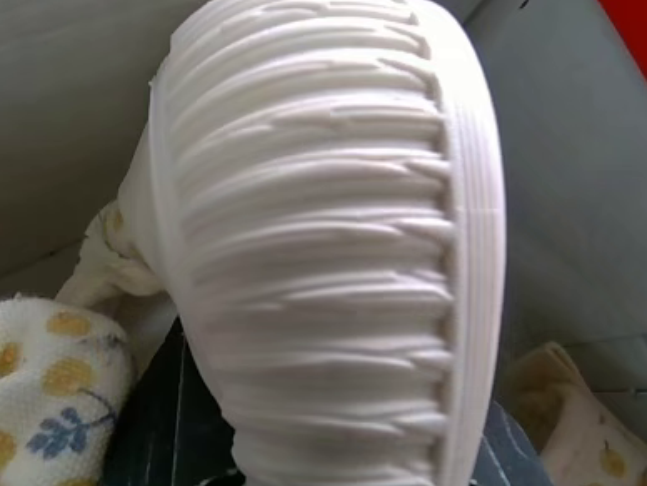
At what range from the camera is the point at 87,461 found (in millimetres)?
61

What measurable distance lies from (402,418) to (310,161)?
23 mm

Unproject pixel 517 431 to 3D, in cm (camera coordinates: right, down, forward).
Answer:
(2.0, 1.9, 6.8)

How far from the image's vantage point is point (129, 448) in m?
0.06

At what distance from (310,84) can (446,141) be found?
0.01 m

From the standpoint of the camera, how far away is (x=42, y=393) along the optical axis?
64mm

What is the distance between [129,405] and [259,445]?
0.72 inches

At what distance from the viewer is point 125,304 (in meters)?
0.08

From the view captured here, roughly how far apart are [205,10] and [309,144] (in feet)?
0.07

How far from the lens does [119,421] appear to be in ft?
0.22

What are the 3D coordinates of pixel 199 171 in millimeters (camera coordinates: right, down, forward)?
(-11, -7, 60)

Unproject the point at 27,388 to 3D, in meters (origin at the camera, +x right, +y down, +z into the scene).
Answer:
(-0.030, 0.015, 0.064)

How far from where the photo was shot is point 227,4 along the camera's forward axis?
67mm

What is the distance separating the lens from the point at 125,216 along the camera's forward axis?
7.6 centimetres

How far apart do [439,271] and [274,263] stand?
0.55 inches

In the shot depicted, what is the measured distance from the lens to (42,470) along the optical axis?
0.195 feet

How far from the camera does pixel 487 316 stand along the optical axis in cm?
5.8

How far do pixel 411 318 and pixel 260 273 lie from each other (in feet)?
0.04
